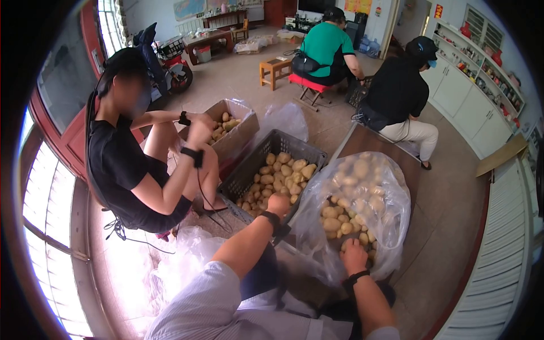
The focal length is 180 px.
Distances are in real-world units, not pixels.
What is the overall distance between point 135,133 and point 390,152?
195.7 cm

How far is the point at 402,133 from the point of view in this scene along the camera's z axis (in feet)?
3.306

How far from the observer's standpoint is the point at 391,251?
56.2cm

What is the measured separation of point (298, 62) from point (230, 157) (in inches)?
37.15

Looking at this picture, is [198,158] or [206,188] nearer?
[198,158]

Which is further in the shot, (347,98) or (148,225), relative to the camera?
(347,98)

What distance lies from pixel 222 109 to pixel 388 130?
1.145 m

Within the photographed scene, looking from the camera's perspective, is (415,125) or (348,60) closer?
(415,125)

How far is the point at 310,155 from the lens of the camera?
978mm

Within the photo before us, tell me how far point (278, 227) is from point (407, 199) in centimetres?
53.3

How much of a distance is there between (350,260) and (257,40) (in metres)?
3.386

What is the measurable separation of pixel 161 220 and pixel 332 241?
2.396 feet

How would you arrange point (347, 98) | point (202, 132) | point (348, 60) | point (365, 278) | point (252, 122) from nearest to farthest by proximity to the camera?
point (365, 278)
point (202, 132)
point (252, 122)
point (348, 60)
point (347, 98)

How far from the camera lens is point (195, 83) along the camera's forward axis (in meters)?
2.002

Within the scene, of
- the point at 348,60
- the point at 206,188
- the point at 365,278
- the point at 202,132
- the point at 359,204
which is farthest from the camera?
the point at 348,60

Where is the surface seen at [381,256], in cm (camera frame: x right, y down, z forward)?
(39.2, 31.7, 57.9)

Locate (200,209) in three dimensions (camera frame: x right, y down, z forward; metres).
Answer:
(-0.508, 0.188, 0.960)

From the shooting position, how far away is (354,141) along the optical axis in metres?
1.009

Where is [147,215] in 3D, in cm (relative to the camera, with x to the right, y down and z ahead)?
(-54.6, 14.9, 52.1)

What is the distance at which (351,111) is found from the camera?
163.1 centimetres

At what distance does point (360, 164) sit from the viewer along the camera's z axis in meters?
0.784

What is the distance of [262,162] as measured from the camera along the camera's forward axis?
3.329ft

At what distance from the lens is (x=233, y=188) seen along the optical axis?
2.838ft
